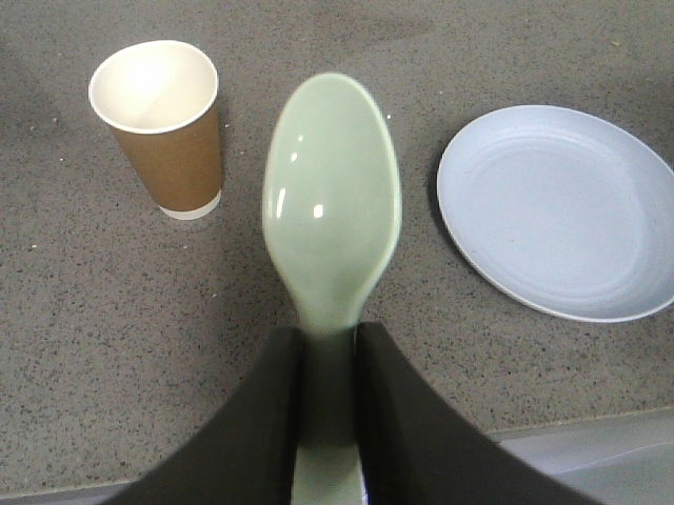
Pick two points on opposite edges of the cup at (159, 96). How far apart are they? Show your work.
Physical span ≈ 12.7 cm
Opposite edges: (127, 47), (220, 187)
Span in pixels = √((220 - 127)² + (187 - 47)²) = 168 px
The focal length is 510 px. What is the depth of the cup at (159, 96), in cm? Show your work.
Distance from the camera = focal length × physical span / span in pixels = 510 × 12.7 / 168 = 38.6 cm
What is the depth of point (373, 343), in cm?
10.5
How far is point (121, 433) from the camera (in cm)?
36.3
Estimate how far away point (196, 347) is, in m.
0.396
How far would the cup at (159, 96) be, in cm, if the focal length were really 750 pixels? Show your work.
Distance from the camera = focal length × physical span / span in pixels = 750 × 12.7 / 168 = 56.7 cm
